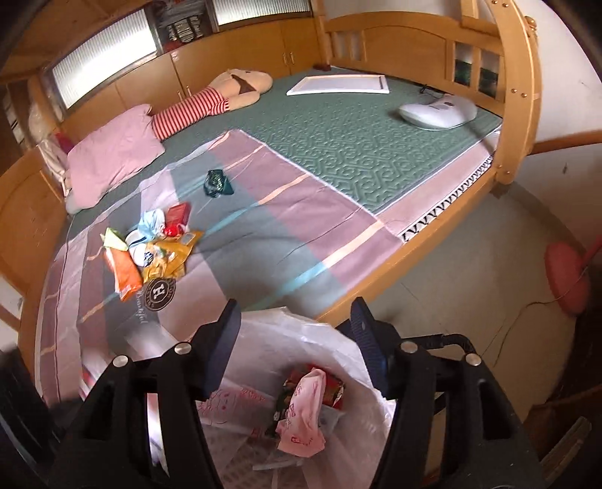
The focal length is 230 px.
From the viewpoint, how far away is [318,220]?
0.41m

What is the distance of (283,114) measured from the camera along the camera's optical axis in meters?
0.79

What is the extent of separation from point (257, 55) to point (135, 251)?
4.878 ft

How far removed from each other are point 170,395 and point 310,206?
15.98 inches

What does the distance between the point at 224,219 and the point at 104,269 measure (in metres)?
0.36

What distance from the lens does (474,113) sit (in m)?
0.57

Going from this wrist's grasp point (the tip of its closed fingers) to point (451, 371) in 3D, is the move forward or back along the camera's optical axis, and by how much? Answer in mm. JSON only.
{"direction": "back", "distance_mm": 68}

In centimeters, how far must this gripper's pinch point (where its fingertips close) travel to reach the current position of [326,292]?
20.9

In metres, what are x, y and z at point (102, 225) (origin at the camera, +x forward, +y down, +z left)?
(0.572, -0.062, 0.659)

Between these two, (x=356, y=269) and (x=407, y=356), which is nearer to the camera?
(x=407, y=356)

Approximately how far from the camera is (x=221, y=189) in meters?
0.49

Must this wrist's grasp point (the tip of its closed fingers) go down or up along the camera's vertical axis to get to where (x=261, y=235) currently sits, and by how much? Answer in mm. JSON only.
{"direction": "up", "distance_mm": 51}

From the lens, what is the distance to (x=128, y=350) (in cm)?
29.9

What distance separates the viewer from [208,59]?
1021mm

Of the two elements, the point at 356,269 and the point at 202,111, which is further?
the point at 202,111

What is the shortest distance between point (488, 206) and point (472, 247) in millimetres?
309

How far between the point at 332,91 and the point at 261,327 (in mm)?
1067

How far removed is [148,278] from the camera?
347mm

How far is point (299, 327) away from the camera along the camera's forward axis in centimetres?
21.6

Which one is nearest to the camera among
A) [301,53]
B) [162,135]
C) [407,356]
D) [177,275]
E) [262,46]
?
[407,356]

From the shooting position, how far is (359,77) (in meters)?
1.05

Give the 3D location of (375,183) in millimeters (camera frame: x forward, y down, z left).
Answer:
(451, -126, -160)

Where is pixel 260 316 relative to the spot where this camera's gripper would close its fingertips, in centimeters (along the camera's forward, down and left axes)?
(9.7, 3.7, 4.0)

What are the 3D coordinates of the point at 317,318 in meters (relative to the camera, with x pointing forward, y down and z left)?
(0.314, 0.104, -0.027)

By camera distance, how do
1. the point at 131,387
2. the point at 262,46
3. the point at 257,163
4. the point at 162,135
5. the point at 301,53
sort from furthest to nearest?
the point at 301,53 > the point at 262,46 > the point at 162,135 > the point at 257,163 > the point at 131,387

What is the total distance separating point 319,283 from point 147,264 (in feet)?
0.99

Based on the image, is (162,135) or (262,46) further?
(262,46)
